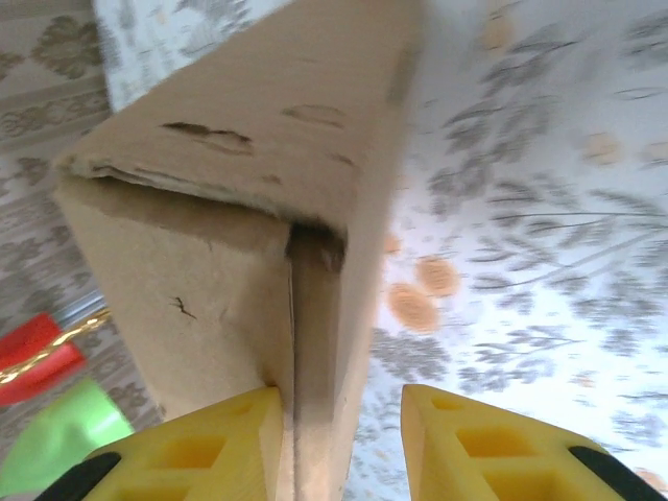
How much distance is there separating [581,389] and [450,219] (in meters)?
0.120

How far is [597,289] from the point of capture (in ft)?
0.620

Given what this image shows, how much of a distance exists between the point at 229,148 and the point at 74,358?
524 millimetres

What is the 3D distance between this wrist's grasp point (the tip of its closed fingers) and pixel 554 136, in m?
0.143

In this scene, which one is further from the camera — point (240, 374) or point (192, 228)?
point (240, 374)

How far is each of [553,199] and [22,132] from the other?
0.511 meters

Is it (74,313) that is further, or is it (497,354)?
(74,313)

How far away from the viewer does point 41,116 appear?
432mm

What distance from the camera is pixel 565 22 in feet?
0.478

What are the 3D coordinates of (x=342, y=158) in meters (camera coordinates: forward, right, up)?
(0.070, 0.001, 0.016)

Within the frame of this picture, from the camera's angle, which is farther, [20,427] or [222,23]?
[20,427]

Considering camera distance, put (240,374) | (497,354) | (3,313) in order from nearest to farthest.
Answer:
(240,374)
(497,354)
(3,313)

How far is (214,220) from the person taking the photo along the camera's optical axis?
0.065 metres

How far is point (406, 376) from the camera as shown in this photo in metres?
0.338

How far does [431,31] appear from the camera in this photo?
7.07 inches

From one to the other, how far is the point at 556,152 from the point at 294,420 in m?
0.152

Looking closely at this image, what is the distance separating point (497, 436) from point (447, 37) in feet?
0.541

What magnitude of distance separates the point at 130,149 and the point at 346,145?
3.6 cm

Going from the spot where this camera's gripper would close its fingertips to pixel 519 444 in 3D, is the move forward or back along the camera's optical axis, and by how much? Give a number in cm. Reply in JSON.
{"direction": "back", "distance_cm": 2.6}

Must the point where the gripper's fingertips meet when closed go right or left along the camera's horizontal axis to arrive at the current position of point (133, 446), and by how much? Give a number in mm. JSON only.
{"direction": "left", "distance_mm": 34}

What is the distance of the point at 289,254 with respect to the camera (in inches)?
2.43

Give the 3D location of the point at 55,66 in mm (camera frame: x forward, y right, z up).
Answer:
(405, -283, 185)

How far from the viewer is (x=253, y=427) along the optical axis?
7.1cm

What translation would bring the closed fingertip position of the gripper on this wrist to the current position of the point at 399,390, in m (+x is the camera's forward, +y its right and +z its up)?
(0.265, 0.054, -0.088)

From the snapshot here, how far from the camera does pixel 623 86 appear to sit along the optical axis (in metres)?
0.144

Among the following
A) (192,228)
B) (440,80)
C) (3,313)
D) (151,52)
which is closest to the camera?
(192,228)

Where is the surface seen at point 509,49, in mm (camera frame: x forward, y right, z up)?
(162, 69, 81)
